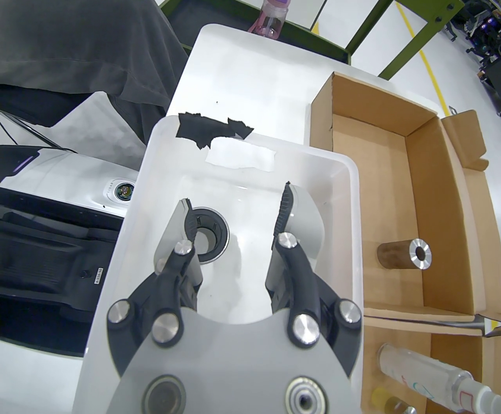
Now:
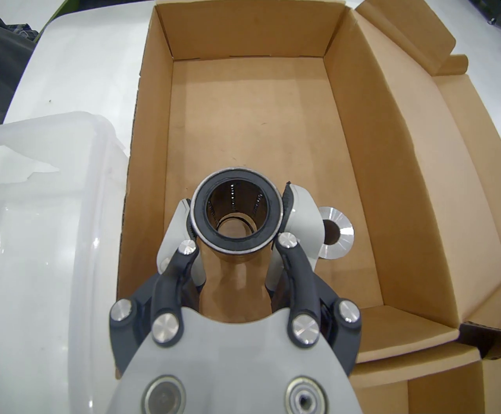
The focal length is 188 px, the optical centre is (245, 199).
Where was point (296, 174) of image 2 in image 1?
[386, 214]
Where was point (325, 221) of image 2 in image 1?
[418, 247]
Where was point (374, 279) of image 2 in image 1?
[420, 290]
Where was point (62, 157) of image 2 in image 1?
[293, 169]
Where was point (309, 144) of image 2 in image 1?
[394, 195]
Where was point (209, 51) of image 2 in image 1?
[340, 110]
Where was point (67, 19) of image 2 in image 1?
[220, 29]
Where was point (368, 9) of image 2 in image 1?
[447, 122]
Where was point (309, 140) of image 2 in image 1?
[394, 192]
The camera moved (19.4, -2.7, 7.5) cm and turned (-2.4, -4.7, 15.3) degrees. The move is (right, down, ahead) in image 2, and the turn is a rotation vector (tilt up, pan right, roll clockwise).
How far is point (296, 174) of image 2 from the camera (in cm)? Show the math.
Match in image 1: (386, 214)
Lens distortion: too large to triangulate
Depth by eye ≈ 20.1 cm
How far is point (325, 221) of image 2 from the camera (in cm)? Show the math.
Match in image 1: (418, 247)
Lens distortion: too large to triangulate
Depth by eye ≈ 13.8 cm
